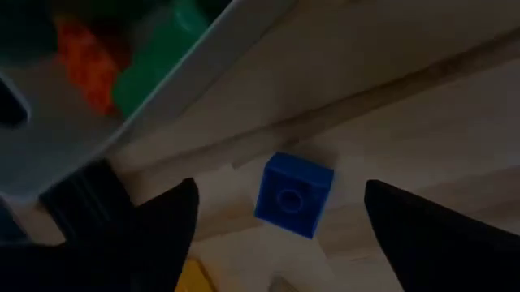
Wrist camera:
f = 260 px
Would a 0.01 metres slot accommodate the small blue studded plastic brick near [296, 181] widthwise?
no

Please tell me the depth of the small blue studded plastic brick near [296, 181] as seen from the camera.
126 millimetres

